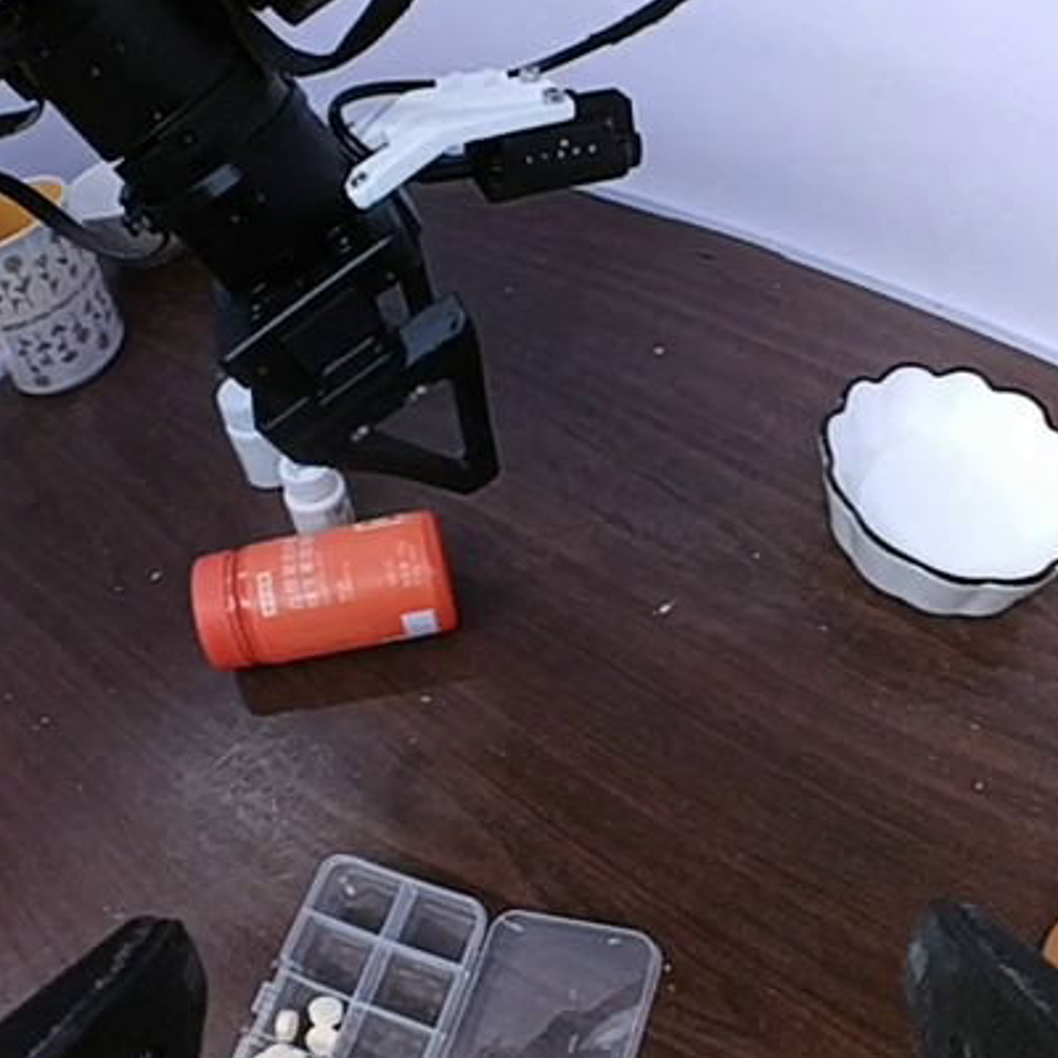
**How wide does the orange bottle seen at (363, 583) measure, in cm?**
roughly 5.0 cm

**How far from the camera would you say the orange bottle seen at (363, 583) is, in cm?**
roughly 35.9 cm

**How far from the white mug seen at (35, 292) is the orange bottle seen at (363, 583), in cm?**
roughly 29.9 cm

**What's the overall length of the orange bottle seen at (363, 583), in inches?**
roughly 4.2 in

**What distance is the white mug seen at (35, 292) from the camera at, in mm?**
roughly 469 mm

